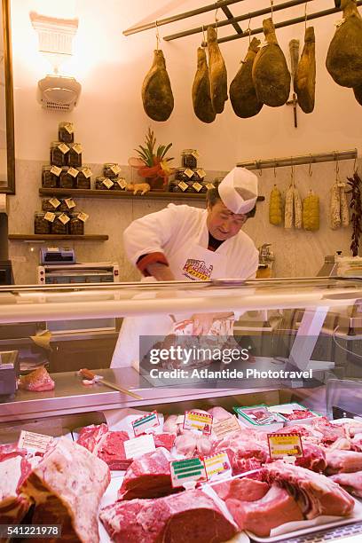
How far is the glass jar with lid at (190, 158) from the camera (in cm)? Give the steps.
Edge pixels: (191, 149), (191, 170)
Physical size: about 21.1 cm
Apparent size = 170 - 149 = 21 px
Focal length: about 510 px
Depth = focal length * physical size / apparent size = 510 * 21.1 / 21 = 512.4 cm
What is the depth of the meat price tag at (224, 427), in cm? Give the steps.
Edge pixels: (212, 433), (238, 420)
Physical size: about 8.6 cm
Apparent size = sqrt((238 - 212)^2 + (433 - 420)^2) = 29 px
Depth = focal length * physical size / apparent size = 510 * 8.6 / 29 = 151.2 cm
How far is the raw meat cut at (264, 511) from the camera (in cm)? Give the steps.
Edge pixels: (234, 520), (297, 502)
Physical size: about 14.8 cm
Apparent size = sqrt((297 - 234)^2 + (520 - 502)^2) = 66 px
Depth = focal length * physical size / apparent size = 510 * 14.8 / 66 = 114.4 cm
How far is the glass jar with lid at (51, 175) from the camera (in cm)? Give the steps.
Edge pixels: (51, 166), (51, 188)
Physical size: about 20.4 cm
Apparent size = 188 - 166 = 22 px
Depth = focal length * physical size / apparent size = 510 * 20.4 / 22 = 472.9 cm
